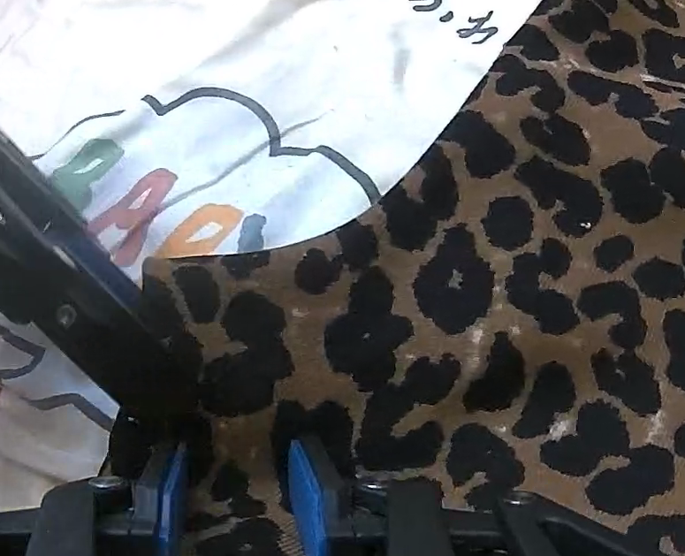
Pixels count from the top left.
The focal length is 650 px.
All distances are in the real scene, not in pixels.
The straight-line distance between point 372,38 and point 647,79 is 12.0cm.
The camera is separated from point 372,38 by 26.9cm.
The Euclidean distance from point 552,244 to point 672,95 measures 7.1cm.
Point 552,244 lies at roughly 17.9cm from the camera.
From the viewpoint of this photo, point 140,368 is 15.4cm away.
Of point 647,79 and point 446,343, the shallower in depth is point 446,343.
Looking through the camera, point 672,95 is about 18.9cm away.
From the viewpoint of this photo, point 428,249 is 18.4cm away.
